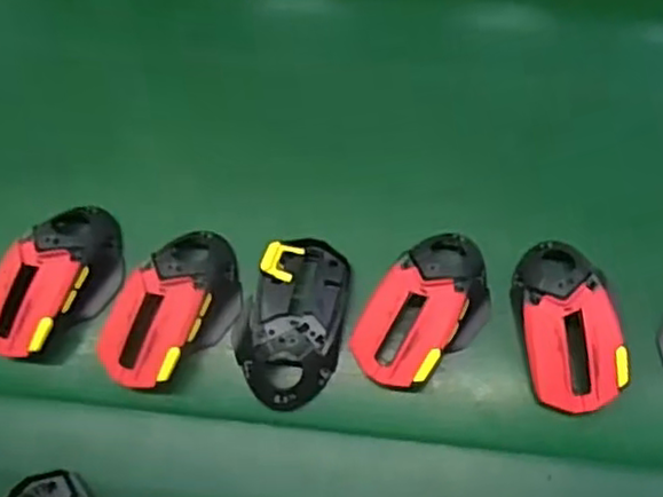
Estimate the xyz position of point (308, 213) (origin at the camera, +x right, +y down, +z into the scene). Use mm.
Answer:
(-17, -27, 597)

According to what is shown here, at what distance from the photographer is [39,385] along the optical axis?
562 millimetres

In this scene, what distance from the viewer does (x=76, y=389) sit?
557 mm

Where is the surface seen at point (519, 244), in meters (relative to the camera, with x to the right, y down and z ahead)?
(0.144, -0.003, 0.590)

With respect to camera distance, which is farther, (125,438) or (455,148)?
(455,148)

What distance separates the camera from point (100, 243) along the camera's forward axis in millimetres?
570

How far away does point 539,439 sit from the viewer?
20.34 inches

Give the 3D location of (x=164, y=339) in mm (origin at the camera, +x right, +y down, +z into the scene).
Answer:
(-112, 61, 531)

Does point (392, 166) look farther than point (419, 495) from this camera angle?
Yes

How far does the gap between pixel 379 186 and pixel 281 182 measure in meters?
0.077

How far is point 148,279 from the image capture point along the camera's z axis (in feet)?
1.768

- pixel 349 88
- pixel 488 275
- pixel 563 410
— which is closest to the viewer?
pixel 563 410

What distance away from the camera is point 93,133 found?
658mm

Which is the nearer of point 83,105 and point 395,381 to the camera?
point 395,381

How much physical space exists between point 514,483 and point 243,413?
0.189 metres

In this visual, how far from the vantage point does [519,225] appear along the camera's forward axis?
593 millimetres

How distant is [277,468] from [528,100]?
0.341 meters

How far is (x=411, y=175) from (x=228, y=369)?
0.676 ft

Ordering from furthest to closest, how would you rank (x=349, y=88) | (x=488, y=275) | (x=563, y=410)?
(x=349, y=88), (x=488, y=275), (x=563, y=410)

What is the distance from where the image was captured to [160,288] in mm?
537

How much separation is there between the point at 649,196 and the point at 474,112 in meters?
0.151

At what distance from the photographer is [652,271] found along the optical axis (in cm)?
55.3

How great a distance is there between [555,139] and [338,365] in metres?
0.247
